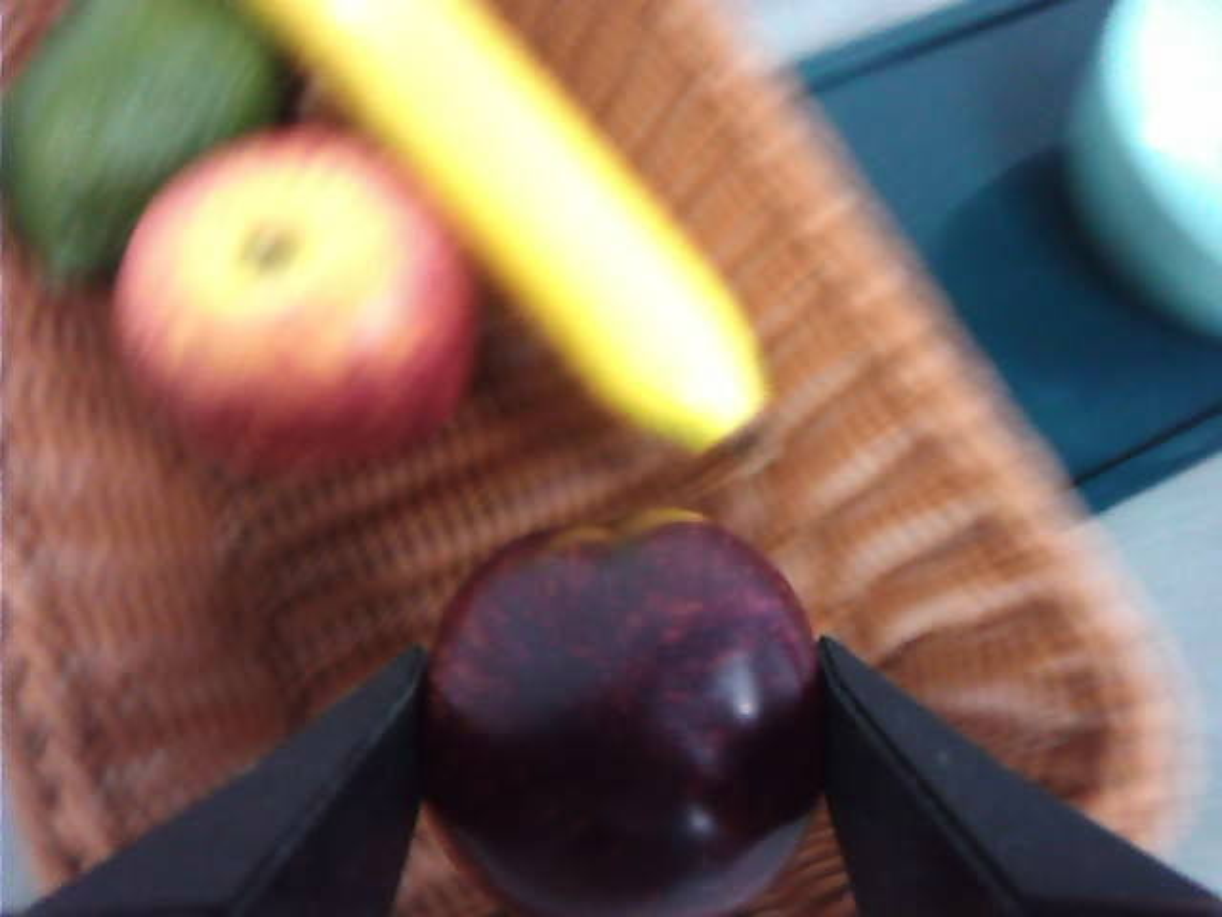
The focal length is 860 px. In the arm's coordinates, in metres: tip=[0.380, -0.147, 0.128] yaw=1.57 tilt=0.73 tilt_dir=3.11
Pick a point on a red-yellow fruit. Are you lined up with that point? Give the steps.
Red-yellow fruit: pixel (287, 297)
Where the gripper would land if it went straight down: (632, 668)
Offset right in the picture ≈ -0.063 m
Offset up in the picture ≈ 0.070 m
Picture right, in the arm's axes = (cos(yaw), sin(yaw)) = (cos(1.57), sin(1.57)) = (0.001, 1.000)
Picture up, in the arm's axes = (-sin(yaw), cos(yaw)) = (-1.000, 0.001)
Move = offset right × picture right + offset up × picture up = -0.063 × (0.001, 1.000) + 0.070 × (-1.000, 0.001) = (-0.070, -0.063) m
Target = tip + move = (0.380, -0.147) + (-0.070, -0.063) = (0.310, -0.210) m
Distance to move = √((-0.070)² + (-0.063)²) = 0.094 m
Lined up (within 0.02 m)? 0.094 ≥ 0.02, so no
